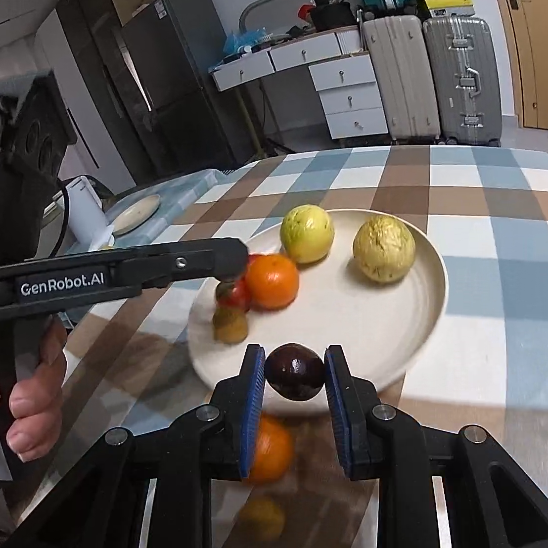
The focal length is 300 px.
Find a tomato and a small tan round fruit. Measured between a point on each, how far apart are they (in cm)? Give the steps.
Tomato: at (230, 293), depth ≈ 22.7 cm
Small tan round fruit: at (230, 324), depth ≈ 21.4 cm
Difference across the image ≈ 2.2 cm
Depth difference = 22.7 - 21.4 = 1.3 cm
Total distance = √(difference across the image² + depth difference²) = √(2.2² + 1.3²) = 2.6 cm
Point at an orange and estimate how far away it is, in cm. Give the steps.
Pixel: (272, 275)
Edge pixels: (272, 254), (272, 309)
Size in the image = 309 - 254 = 55 px
Actual size ≈ 4.2 cm
Depth = focal length × actual size / size in the image = 300 × 4.2 / 55 = 22.9 cm
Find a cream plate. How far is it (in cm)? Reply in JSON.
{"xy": [382, 327], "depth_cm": 19.8}
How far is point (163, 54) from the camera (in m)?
1.461
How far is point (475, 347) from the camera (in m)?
0.165
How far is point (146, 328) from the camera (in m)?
0.284
